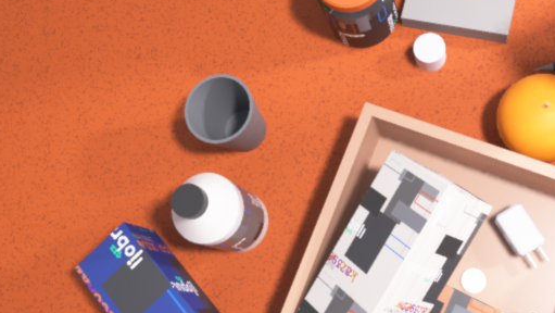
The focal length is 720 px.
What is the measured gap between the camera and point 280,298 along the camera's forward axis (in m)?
0.733

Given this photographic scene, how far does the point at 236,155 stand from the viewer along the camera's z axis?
777 mm

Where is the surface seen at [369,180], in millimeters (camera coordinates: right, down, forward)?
(94, 25, 731)

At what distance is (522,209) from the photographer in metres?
0.664

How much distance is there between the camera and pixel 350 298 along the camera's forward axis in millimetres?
609

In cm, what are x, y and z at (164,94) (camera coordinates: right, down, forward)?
(-12.8, -7.1, 81.5)

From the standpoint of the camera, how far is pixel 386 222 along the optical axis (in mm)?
606

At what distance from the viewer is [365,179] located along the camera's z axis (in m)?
0.733

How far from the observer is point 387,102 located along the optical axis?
0.747 m

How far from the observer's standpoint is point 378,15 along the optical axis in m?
0.697

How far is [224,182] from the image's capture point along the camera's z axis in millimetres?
662
